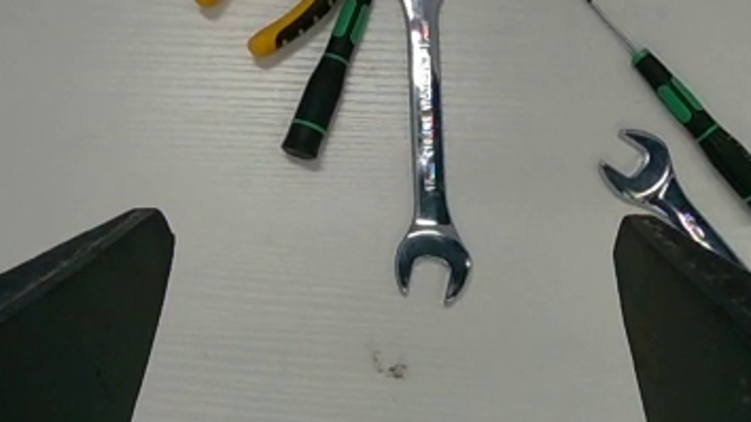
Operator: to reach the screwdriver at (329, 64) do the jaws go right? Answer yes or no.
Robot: No.
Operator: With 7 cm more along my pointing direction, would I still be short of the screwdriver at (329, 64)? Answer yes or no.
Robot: Yes.
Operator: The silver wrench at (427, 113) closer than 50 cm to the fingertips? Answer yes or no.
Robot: Yes.
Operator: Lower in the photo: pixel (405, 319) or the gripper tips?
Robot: Pixel (405, 319).
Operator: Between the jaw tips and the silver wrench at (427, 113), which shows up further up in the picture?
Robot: The silver wrench at (427, 113).
